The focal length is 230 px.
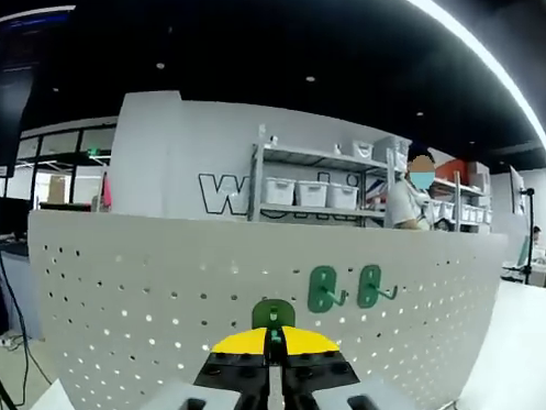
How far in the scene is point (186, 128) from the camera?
260.4cm

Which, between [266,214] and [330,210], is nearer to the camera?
[330,210]

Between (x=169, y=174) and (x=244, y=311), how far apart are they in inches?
104.83

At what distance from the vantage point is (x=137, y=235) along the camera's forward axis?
0.561 feet

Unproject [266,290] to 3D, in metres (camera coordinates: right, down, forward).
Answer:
(-0.006, 0.072, 0.187)

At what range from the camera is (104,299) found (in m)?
0.161

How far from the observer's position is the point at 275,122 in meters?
2.850

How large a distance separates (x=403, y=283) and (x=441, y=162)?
171.56 inches

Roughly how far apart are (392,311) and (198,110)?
2.969m

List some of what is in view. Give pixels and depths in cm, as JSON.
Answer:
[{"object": "white perforated mounting plate", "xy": [137, 310], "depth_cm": 16.6}]

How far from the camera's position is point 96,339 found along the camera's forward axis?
0.155 m

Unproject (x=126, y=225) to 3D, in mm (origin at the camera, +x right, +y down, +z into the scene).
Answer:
(-124, 16, 170)

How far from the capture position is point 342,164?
2.679 metres

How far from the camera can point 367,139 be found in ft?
10.273

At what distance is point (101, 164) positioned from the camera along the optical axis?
2.765 m

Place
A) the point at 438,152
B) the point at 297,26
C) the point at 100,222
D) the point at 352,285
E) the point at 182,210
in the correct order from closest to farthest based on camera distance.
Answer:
the point at 100,222, the point at 352,285, the point at 297,26, the point at 182,210, the point at 438,152

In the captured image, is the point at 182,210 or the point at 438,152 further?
the point at 438,152

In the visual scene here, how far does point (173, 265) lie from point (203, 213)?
8.301ft
